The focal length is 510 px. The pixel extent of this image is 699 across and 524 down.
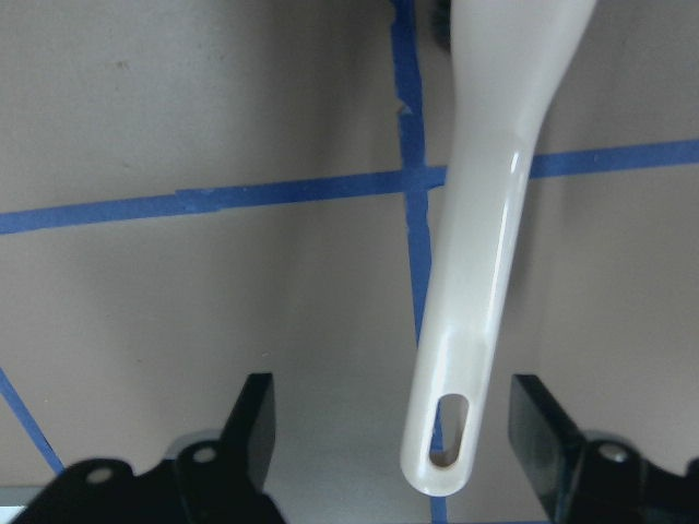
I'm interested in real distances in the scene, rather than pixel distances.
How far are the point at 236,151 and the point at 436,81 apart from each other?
0.084 m

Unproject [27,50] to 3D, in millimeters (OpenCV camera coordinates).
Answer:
(-125, -80, 192)

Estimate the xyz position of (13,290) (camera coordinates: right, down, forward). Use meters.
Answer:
(-0.171, 0.015, 0.252)

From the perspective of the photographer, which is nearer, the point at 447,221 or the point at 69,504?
the point at 69,504

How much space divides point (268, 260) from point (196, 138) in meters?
0.062

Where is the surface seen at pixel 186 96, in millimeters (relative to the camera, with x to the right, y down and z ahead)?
(-67, -64, 198)

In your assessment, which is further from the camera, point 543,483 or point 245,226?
point 245,226

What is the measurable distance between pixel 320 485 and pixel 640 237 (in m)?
0.231

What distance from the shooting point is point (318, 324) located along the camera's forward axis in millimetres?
253

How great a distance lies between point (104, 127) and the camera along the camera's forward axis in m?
0.206

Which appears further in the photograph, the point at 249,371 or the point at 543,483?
the point at 249,371

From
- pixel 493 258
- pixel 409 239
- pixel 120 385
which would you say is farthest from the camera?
pixel 120 385

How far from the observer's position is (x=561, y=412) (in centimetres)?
12.1

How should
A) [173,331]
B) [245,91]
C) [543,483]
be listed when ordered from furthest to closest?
1. [173,331]
2. [245,91]
3. [543,483]

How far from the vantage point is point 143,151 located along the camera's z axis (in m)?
0.210

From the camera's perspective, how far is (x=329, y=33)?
0.604 ft

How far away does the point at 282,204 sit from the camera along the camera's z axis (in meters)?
0.220

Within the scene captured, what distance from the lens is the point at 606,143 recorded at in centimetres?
19.9

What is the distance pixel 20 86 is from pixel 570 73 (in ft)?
0.691

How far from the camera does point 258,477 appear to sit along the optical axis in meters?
0.112

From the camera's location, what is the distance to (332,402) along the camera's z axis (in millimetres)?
280

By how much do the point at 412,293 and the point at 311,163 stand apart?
3.04 inches

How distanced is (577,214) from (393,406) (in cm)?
13.9
